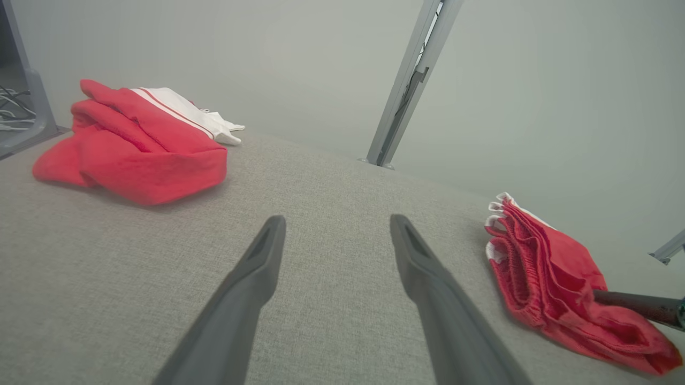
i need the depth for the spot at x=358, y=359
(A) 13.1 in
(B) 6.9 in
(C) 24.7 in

(B) 6.9 in

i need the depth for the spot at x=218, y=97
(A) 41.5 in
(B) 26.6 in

(B) 26.6 in

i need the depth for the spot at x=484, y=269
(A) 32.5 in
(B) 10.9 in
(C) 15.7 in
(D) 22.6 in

(B) 10.9 in

